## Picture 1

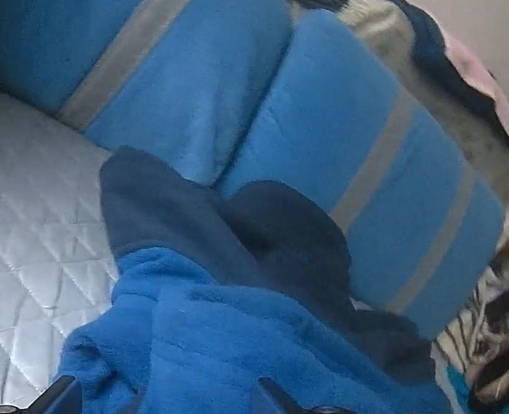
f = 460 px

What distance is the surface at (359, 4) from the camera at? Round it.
Depth: 29 inches.
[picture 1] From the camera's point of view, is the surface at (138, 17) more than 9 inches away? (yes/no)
yes
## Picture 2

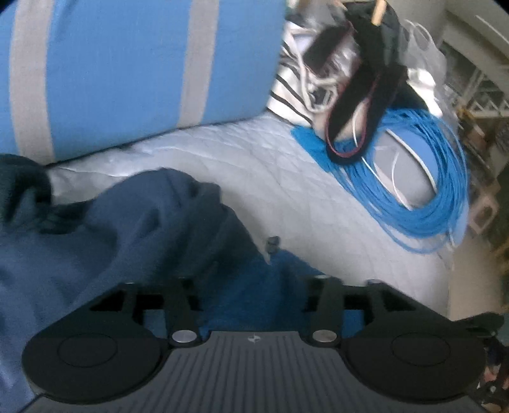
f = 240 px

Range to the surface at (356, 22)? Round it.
15 inches, roughly.
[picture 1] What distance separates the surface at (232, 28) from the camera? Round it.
It's 21 inches away.
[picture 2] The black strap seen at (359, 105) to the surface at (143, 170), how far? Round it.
Straight line: 15 inches.
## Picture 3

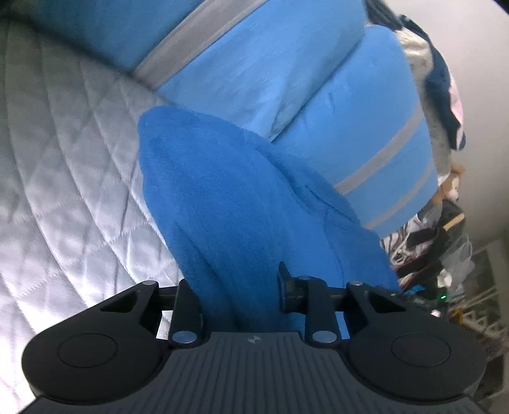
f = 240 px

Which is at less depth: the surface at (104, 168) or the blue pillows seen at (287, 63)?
The surface at (104, 168), it seems.
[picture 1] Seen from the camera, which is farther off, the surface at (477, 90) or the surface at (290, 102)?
Probably the surface at (477, 90).
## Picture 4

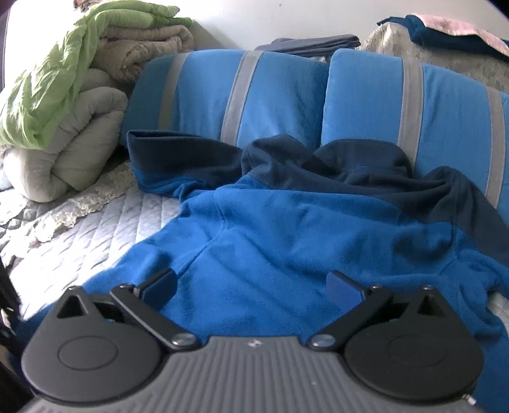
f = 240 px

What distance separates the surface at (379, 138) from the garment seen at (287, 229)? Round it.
Looks like 11 inches.
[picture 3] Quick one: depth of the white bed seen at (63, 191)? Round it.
Depth: 6 inches.
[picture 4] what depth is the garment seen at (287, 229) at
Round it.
About 11 inches from the camera.
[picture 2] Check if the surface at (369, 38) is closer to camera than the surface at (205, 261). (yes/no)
no
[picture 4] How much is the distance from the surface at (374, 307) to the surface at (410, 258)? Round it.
Estimated: 9 inches.
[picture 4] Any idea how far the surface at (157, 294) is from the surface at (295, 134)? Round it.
Roughly 17 inches.
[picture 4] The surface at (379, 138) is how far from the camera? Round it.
Estimated at 15 inches.
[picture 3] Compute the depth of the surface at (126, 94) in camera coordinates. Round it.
I'd estimate 9 inches.
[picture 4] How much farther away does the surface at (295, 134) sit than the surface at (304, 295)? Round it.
9 inches farther.
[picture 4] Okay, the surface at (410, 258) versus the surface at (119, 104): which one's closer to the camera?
The closer one is the surface at (410, 258).
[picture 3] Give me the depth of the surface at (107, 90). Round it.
The camera is 8 inches from the surface at (107, 90).
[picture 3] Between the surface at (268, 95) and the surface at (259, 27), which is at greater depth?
The surface at (268, 95) is further.
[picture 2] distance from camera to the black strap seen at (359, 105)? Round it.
It's roughly 15 inches from the lens.
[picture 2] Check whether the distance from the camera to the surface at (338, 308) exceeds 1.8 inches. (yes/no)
yes
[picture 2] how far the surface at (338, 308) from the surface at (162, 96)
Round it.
Just about 12 inches.
